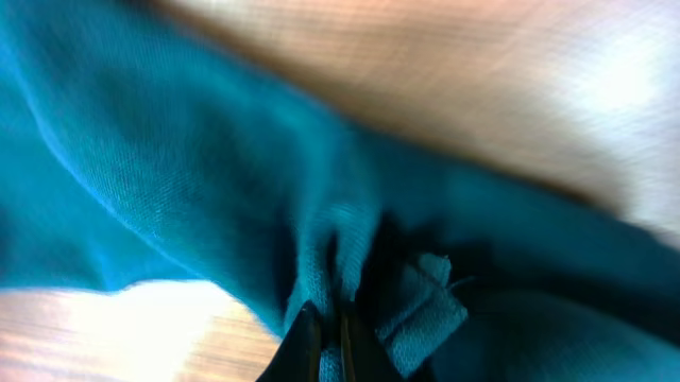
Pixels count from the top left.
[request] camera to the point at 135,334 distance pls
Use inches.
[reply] 9.5
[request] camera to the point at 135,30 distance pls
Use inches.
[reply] 5.2
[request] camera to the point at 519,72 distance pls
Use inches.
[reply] 5.0
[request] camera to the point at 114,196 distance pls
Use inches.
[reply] 5.5
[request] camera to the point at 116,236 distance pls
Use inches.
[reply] 7.2
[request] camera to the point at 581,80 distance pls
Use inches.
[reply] 4.9
